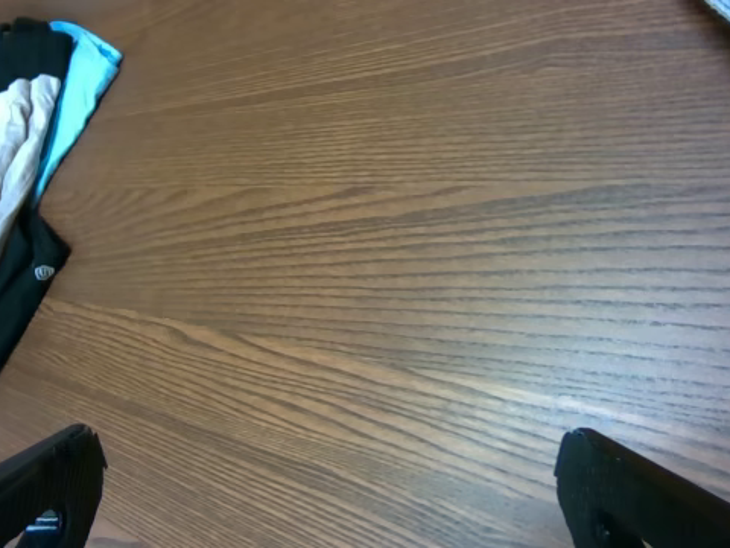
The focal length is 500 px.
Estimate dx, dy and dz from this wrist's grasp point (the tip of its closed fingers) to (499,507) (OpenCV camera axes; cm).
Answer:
(7.7, 8.7, 16.7)

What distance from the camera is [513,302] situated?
0.950 feet

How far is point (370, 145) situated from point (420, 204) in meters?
0.07

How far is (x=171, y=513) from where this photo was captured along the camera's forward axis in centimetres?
34.8

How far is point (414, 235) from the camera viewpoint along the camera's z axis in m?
0.33

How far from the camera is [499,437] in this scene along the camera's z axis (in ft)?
0.89

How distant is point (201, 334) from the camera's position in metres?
0.39

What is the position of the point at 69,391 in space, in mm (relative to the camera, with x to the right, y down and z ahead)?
(-274, 109, 435)

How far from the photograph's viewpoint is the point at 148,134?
49.7 centimetres

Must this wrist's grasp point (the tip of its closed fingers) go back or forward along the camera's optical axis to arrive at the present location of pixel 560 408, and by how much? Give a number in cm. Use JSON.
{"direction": "forward", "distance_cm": 16.9}

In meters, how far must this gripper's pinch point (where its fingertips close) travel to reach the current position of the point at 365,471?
0.22

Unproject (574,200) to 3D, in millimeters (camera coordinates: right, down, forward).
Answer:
(119, -42, 292)

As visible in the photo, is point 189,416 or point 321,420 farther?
point 189,416

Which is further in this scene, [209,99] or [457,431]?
[209,99]

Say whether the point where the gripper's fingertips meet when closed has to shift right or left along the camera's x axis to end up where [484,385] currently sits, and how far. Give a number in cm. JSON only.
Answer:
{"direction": "right", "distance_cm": 7.4}

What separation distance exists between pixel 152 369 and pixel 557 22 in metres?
0.39

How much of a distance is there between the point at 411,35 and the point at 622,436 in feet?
1.01

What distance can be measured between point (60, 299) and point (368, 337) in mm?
355

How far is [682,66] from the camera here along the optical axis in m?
0.29

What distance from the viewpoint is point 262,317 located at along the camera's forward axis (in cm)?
36.4

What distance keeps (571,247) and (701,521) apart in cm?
23.8

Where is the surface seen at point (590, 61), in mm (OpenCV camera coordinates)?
(138, -131, 312)

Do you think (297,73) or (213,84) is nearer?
(297,73)

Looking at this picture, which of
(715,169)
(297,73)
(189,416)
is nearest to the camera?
(715,169)

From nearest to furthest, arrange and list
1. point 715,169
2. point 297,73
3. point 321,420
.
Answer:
point 715,169, point 321,420, point 297,73

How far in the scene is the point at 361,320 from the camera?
32.8cm

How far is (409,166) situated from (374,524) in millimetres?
229
